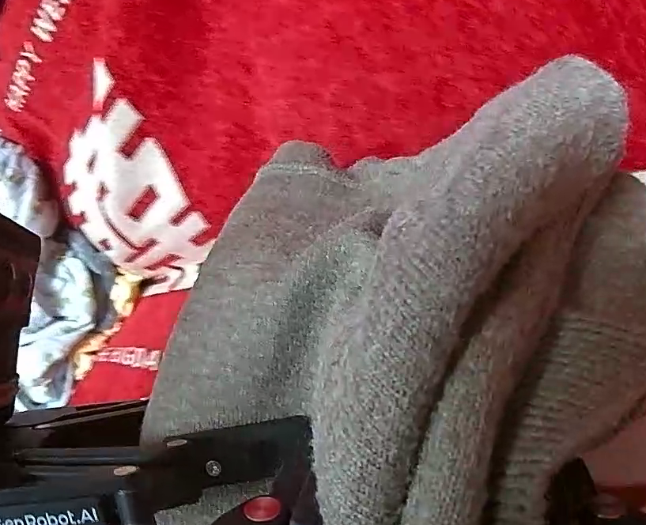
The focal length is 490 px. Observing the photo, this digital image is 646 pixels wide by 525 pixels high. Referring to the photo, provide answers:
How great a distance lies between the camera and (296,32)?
11.69 inches

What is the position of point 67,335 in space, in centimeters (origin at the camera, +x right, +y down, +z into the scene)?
(-41.0, 10.5, 69.1)

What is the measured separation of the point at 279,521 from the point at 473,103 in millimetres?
230

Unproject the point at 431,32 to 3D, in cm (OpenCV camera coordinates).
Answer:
(5.2, -12.3, 23.4)

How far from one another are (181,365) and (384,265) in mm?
120

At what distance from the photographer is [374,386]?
79 millimetres

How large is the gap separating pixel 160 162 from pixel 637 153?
440mm

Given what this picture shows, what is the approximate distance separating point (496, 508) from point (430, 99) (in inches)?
9.16

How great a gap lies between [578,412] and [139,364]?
21.96 inches

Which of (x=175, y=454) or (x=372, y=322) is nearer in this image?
(x=372, y=322)

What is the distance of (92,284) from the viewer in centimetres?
72.5

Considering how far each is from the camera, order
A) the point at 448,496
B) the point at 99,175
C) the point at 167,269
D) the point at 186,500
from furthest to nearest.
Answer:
the point at 167,269 > the point at 99,175 > the point at 186,500 > the point at 448,496

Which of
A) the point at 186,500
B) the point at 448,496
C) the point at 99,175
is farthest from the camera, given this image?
the point at 99,175

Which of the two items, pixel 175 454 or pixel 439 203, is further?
pixel 175 454

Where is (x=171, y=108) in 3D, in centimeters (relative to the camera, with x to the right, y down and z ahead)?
(-14.9, -14.5, 43.6)

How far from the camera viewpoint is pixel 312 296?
0.162 meters

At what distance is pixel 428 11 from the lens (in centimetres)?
22.8

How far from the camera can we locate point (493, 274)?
3.15 inches

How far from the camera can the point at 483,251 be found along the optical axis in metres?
0.078

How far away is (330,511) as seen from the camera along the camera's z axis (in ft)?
0.255

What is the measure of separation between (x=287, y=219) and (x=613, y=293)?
0.145m

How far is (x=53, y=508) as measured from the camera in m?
0.102

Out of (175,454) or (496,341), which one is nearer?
(496,341)
